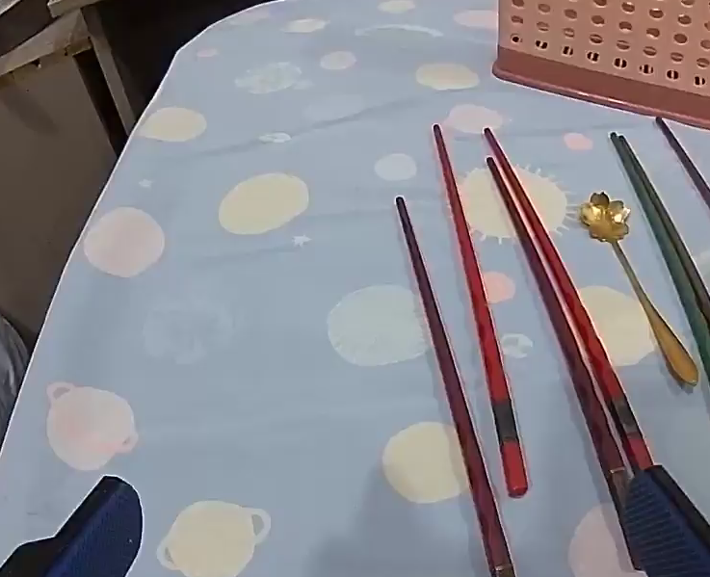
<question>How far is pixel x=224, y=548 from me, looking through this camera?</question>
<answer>Close to 20.3 centimeters.</answer>
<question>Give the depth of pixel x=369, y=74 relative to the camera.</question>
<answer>42.3 centimeters.</answer>
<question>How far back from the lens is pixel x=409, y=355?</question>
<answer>Roughly 25.3 centimeters from the viewpoint.</answer>
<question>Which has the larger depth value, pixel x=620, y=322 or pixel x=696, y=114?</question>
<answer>It would be pixel x=696, y=114.</answer>
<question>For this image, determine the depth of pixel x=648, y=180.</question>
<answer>Around 31.1 centimeters.</answer>
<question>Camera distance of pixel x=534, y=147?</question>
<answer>Close to 34.4 centimeters.</answer>
